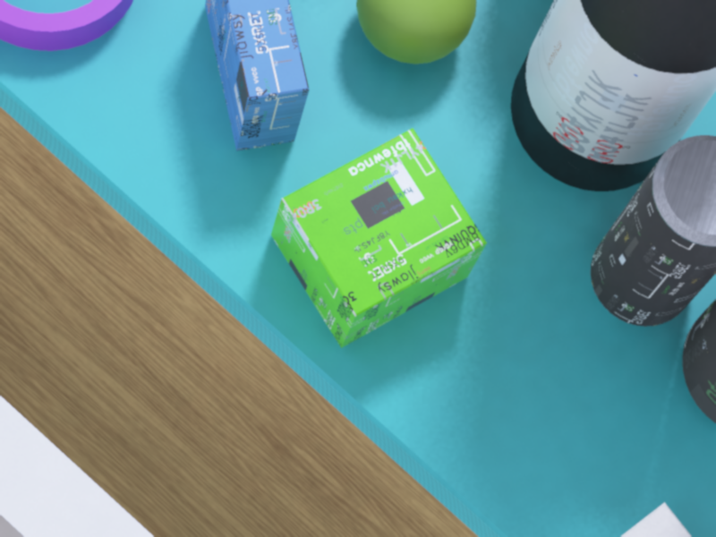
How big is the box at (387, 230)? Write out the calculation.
Real size ≈ 8.8 cm
Edges: (299, 280), (454, 193)
Size in pixels = sqrt((454 - 299)^2 + (280 - 193)^2) = 178 px
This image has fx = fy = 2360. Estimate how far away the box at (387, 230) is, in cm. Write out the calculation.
Distance from the camera = focal length * real size / size in pixels = 2360 * 8.8 / 178 = 116.7 cm
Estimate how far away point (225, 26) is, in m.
1.141
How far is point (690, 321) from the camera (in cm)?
117.8
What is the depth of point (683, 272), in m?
1.088
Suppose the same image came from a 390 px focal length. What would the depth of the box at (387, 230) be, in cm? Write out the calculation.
Distance from the camera = focal length * real size / size in pixels = 390 * 8.8 / 178 = 19.3 cm
